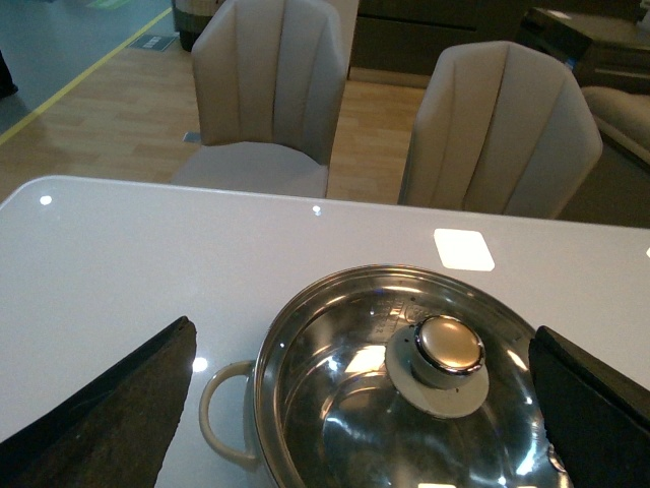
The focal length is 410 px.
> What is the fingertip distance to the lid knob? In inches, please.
6.4 inches
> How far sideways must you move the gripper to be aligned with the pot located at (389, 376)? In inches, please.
1.3 inches right
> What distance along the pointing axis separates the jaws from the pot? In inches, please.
4.2 inches
